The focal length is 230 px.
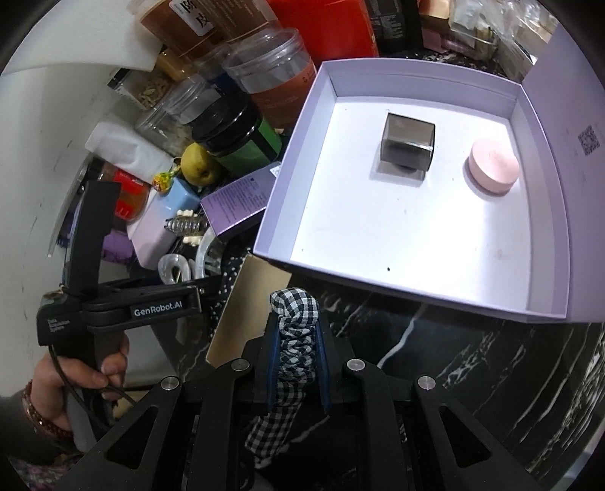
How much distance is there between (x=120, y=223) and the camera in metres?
0.314

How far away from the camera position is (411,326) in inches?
6.13

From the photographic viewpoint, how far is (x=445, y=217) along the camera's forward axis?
160 millimetres

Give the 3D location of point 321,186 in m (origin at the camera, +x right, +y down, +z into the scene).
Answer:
(0.021, -0.066, 0.209)

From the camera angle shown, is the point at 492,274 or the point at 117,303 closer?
the point at 117,303

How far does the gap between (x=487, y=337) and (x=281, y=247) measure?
182 millimetres

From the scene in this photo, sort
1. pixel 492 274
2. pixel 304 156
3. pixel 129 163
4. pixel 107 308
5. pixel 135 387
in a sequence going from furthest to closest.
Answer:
pixel 135 387, pixel 129 163, pixel 304 156, pixel 492 274, pixel 107 308

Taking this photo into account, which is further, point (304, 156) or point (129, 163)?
point (129, 163)

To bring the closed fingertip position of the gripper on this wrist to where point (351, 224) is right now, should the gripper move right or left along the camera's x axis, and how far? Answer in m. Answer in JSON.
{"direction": "right", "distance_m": 0.043}

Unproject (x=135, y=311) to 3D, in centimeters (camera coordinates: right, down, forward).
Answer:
(-9.9, 3.3, 11.4)

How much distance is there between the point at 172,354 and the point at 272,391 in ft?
0.773

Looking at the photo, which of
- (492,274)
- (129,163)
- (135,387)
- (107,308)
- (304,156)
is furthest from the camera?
(135,387)

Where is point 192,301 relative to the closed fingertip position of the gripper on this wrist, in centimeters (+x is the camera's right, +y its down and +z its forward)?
(-7.3, -0.6, 1.6)

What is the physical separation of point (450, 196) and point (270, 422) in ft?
0.677

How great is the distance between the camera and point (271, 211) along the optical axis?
0.534ft

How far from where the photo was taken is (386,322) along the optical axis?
164 millimetres

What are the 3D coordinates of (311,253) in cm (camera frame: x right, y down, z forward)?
(1.1, -0.3, 19.7)

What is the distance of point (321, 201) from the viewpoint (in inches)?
8.08

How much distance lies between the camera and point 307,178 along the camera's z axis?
0.666 ft

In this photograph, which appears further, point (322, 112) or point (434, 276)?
point (322, 112)

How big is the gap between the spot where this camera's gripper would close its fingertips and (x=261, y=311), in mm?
45

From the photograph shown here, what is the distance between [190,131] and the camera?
0.257 m

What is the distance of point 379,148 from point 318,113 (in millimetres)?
68

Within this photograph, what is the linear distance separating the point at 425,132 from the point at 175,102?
0.813 feet

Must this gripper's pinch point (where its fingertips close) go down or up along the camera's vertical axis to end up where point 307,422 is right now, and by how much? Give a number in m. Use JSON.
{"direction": "down", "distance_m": 0.105}

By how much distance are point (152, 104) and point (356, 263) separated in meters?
0.315

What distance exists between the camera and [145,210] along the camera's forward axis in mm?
283
